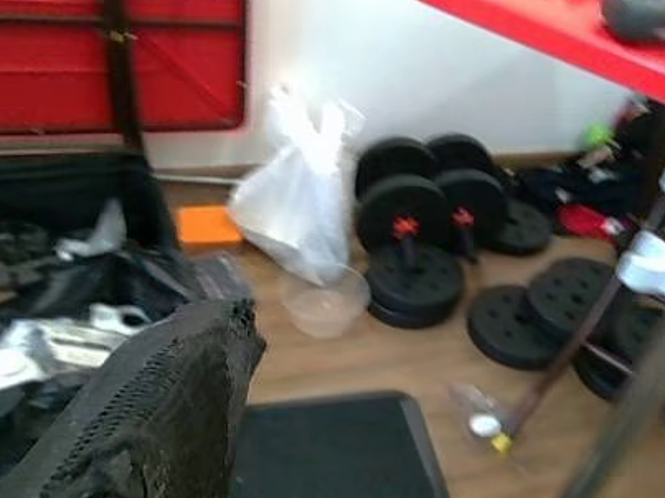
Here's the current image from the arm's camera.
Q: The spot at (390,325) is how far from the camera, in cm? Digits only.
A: 128.1
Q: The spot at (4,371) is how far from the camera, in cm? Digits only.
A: 93.4
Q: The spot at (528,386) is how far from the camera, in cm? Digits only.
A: 118.4
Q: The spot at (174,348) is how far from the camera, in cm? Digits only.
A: 8.2
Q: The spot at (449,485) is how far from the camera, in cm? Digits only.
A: 102.0
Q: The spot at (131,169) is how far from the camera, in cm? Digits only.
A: 110.2
